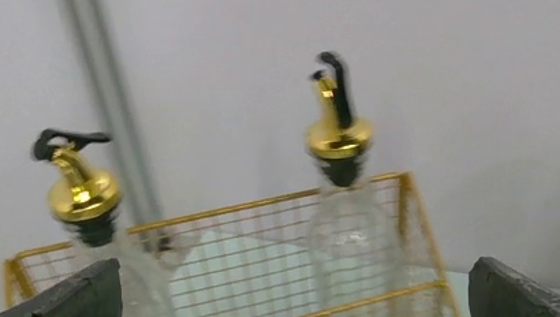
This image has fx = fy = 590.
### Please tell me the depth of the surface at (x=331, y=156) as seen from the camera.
Roughly 31.0 centimeters

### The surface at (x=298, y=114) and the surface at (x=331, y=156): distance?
Roughly 28.1 centimeters

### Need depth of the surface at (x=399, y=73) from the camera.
Roughly 52.7 centimeters

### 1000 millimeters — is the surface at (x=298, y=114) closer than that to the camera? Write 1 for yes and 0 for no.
1

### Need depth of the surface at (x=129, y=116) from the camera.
Roughly 65.9 centimeters

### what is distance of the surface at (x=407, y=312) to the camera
Roughly 37.3 centimeters

